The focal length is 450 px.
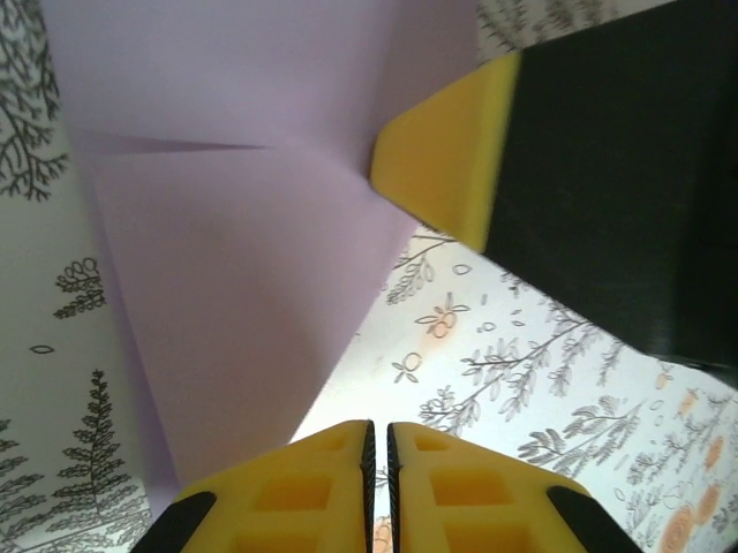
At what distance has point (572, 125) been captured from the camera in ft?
0.237

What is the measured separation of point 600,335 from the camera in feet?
0.589

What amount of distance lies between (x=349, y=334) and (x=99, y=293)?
0.186ft

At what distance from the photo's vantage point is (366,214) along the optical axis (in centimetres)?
11.2

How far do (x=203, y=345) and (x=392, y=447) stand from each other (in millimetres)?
46

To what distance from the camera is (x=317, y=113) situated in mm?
101

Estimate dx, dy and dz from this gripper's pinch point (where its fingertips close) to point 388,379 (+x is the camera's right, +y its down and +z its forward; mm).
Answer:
(2, -6, 32)

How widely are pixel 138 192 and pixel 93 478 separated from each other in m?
0.058

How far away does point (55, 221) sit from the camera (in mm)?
79

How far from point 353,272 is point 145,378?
0.170 feet

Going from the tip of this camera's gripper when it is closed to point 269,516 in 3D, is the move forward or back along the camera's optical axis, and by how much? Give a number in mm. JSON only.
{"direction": "back", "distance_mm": 35}

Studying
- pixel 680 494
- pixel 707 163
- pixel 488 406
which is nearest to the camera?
pixel 707 163

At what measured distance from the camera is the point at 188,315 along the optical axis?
0.094m

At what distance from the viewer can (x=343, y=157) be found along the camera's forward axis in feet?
0.347

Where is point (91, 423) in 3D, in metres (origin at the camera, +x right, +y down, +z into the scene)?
(-0.055, 0.029, 0.087)

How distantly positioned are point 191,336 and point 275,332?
0.018 m

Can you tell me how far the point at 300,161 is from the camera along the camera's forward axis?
3.96 inches

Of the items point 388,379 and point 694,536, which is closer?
point 388,379

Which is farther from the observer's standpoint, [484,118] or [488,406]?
[488,406]

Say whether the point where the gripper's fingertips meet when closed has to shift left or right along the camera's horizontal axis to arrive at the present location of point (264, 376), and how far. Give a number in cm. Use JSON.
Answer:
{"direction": "left", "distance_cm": 2.7}

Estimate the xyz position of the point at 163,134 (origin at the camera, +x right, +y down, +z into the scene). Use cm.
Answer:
(-4.0, -2.7, 8.5)

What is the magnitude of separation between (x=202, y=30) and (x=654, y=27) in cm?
7.8

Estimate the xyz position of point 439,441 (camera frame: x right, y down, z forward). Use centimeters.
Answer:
(1.2, 2.9, 7.9)

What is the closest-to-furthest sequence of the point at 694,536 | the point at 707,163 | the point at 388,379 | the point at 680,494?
the point at 707,163 < the point at 388,379 < the point at 680,494 < the point at 694,536

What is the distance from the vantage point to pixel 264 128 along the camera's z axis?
95mm

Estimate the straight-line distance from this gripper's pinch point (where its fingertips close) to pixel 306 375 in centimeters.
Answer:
2.7

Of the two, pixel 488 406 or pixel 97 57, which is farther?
pixel 488 406
